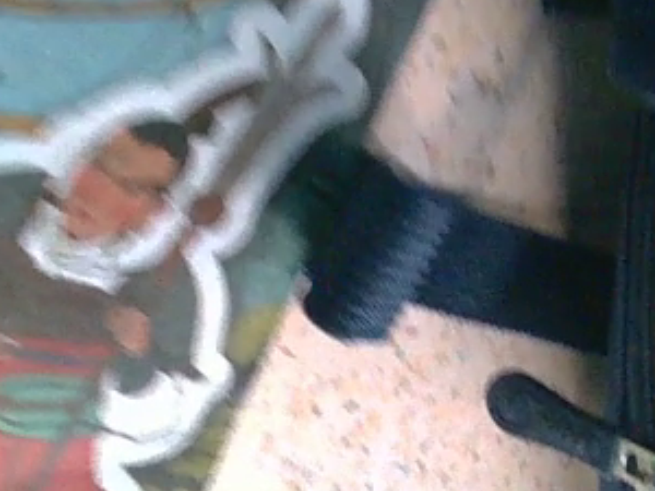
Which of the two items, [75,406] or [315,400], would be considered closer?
[75,406]

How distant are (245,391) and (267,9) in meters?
0.071

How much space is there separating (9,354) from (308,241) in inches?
2.12

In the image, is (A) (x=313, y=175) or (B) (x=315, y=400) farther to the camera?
(B) (x=315, y=400)

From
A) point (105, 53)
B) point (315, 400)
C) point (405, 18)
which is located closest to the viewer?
point (105, 53)

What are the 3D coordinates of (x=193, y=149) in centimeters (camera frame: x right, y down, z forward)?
(-2.2, -1.6, 14.0)

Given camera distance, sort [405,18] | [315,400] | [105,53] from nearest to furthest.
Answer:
[105,53], [405,18], [315,400]

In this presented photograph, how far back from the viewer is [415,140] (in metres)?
0.168

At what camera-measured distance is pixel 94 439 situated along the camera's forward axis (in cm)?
15.1

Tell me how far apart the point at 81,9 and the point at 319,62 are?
41 mm

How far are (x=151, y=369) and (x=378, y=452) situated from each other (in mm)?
67

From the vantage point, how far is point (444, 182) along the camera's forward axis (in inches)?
6.94

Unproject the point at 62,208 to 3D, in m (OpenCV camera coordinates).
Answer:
(-0.040, -0.006, 0.133)

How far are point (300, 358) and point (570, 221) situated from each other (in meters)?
0.076

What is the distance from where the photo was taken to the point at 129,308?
0.145 meters

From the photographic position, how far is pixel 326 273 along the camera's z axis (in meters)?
0.134

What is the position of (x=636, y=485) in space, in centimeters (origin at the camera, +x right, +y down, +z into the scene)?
(5.8, 4.5, 15.8)

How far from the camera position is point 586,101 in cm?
19.0

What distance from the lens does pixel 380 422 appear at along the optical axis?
0.193 metres

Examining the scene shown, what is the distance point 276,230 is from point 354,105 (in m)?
0.027

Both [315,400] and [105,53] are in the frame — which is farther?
[315,400]

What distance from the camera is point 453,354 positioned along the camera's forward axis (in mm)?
198

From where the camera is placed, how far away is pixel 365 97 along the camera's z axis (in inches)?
6.07
